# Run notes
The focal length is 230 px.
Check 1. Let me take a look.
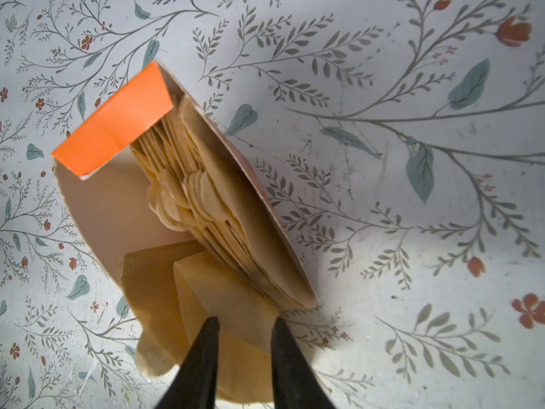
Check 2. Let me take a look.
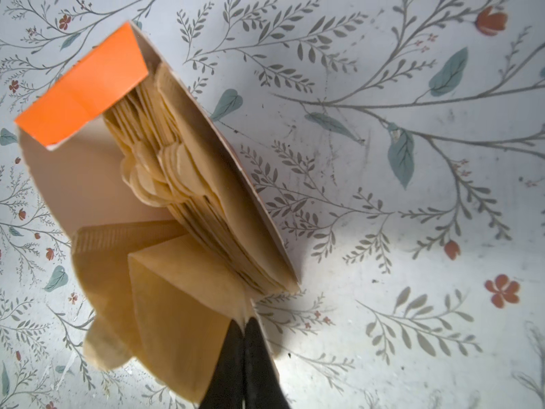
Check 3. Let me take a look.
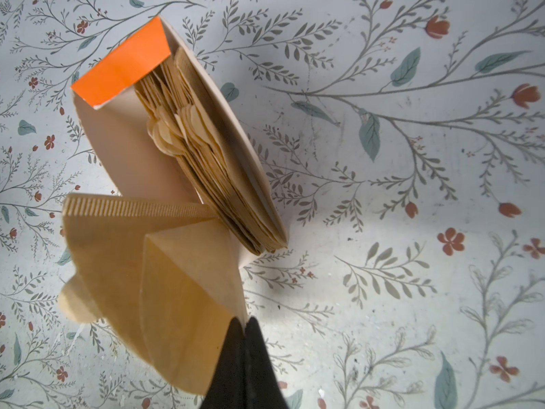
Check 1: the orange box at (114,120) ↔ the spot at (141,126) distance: 0.4 in
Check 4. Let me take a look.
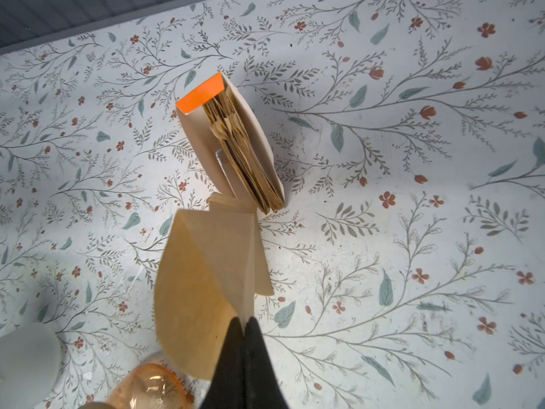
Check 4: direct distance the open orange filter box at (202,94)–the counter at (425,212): 10.2 in
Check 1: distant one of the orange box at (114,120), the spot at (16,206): the spot at (16,206)
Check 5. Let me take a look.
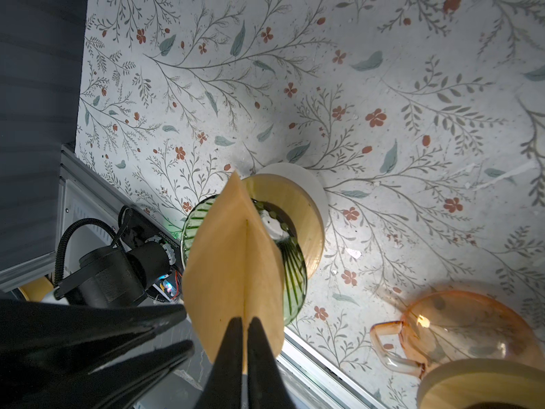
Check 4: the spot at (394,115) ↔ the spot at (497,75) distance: 4.1 in
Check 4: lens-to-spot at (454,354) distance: 9.6 in
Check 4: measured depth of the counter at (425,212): 10.5 in
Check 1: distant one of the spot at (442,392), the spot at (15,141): the spot at (15,141)
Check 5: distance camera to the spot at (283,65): 10.0 in
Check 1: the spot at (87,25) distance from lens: 8.9 in
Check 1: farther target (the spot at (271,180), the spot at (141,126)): the spot at (271,180)
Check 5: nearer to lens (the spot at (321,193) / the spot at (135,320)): the spot at (135,320)
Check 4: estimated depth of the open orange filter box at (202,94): 8.2 in
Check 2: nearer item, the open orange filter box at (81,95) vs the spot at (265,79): the open orange filter box at (81,95)
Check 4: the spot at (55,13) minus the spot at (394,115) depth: 5.4 in
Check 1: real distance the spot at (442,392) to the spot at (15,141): 18.2 in
